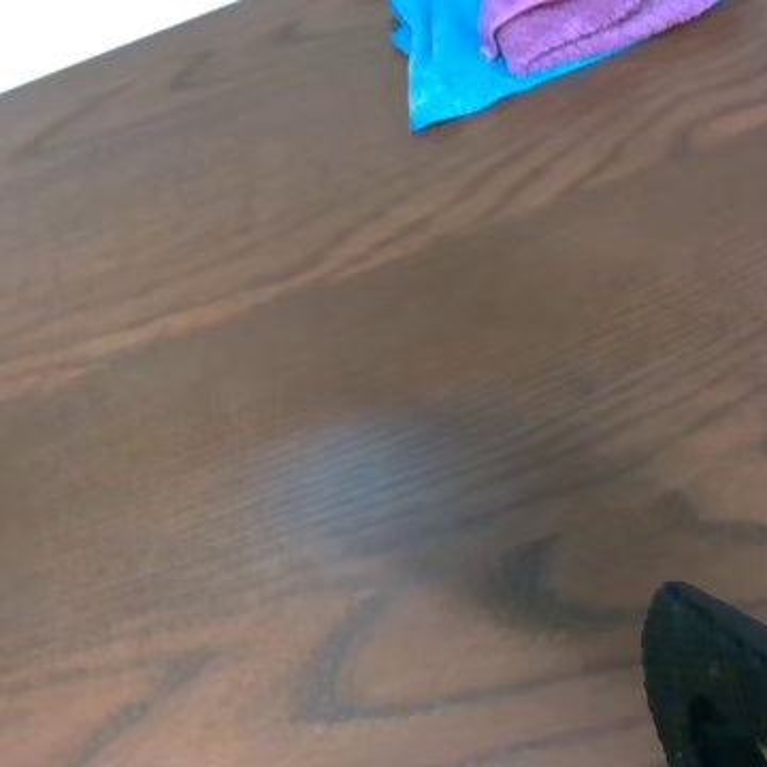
> How much does the wrist need to advance for the fingertips to be even with the blue cloth located at <461, 84>, in cm?
41.8 centimetres
> wrist view, how much up or down to line the jaws with the purple cloth located at <535, 35>, in cm?
8.9 centimetres up
> how far away is the purple cloth located at <535, 35> from the camera in this shot
In cm, please.
43.3 centimetres
> Please report the left/right offset of the purple cloth located at <535, 35> from the gripper. In cm, please.
14.5 centimetres to the right
